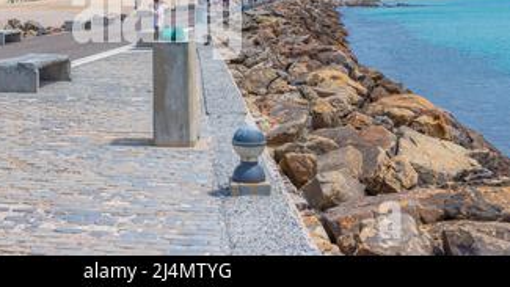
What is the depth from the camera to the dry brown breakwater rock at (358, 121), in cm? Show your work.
Edge pixels: (345, 117), (373, 125)
True span parallel to the image plane: about 36.6 cm
Span in the image = sqrt((373 - 345)^2 + (125 - 117)^2) = 29 px
Focal length: about 870 px
Distance = focal length * true span / span in the image = 870 * 36.6 / 29 = 1098.0 cm
